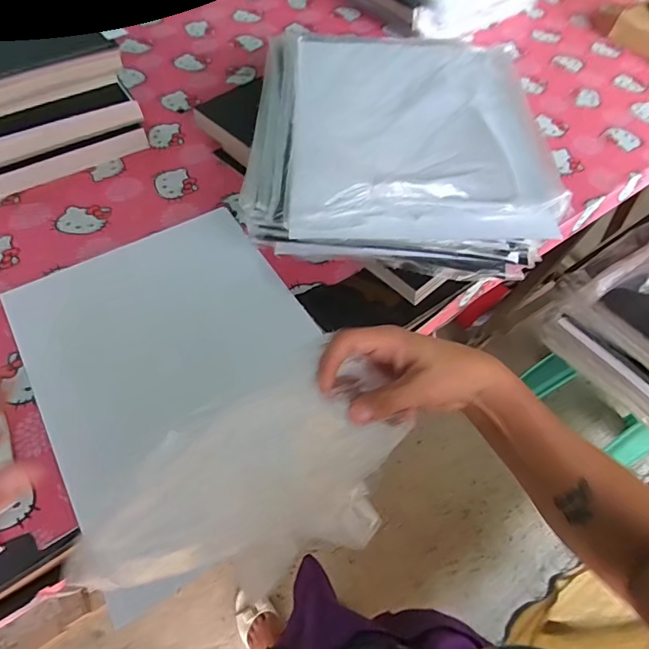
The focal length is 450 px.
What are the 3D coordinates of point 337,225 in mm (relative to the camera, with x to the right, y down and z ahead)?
(18, -141, 637)

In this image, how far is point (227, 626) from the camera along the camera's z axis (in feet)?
4.03

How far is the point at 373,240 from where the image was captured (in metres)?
0.65

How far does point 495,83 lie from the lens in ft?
2.69

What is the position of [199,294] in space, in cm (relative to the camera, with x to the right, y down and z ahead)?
(-19.0, -4.6, 67.5)

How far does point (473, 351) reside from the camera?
34.9 centimetres

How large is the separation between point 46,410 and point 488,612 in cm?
131.3

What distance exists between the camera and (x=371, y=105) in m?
0.82

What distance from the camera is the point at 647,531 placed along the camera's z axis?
1.119 feet

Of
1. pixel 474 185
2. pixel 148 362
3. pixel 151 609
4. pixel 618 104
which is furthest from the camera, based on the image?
pixel 151 609

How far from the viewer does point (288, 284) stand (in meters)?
0.73

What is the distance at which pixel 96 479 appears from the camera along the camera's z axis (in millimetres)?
550

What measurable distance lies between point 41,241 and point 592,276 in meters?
1.10

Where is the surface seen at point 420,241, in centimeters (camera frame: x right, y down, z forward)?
(14.2, -12.3, 66.1)

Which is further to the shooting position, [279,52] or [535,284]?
[535,284]

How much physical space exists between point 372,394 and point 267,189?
0.45m

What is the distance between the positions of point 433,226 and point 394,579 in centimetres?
109.7

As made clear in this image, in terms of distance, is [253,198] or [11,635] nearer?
[253,198]

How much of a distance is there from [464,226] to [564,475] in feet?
1.30

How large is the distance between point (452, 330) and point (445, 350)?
1.15 m

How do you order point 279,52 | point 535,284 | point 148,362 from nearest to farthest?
point 148,362, point 279,52, point 535,284

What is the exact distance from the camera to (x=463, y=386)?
0.34 m

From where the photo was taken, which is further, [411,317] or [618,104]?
[618,104]
